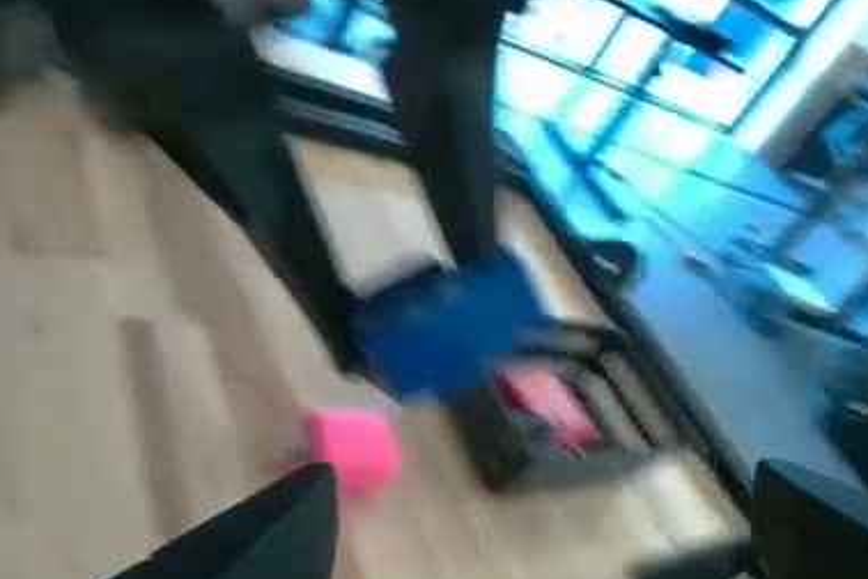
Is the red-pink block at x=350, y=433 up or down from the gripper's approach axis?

down

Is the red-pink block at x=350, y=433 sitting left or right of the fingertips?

left

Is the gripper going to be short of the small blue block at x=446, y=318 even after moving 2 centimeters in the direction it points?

Yes.

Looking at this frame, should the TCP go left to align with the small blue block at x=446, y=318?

Yes.

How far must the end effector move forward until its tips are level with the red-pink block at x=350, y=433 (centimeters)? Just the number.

23.1

